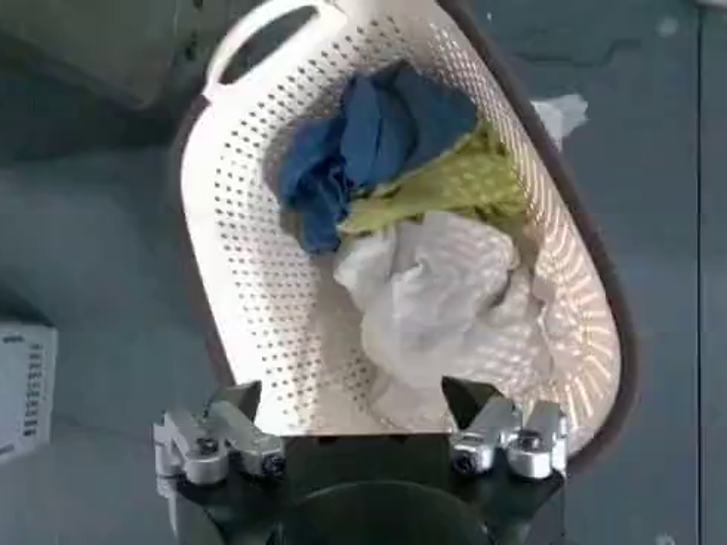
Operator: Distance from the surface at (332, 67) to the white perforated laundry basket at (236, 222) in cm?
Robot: 16.5 cm
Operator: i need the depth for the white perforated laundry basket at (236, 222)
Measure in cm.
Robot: 46.1 cm
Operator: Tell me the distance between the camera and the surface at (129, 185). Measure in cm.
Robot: 66.2 cm
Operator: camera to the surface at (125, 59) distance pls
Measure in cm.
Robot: 47.3 cm
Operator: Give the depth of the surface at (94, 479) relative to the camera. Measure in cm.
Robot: 65.9 cm
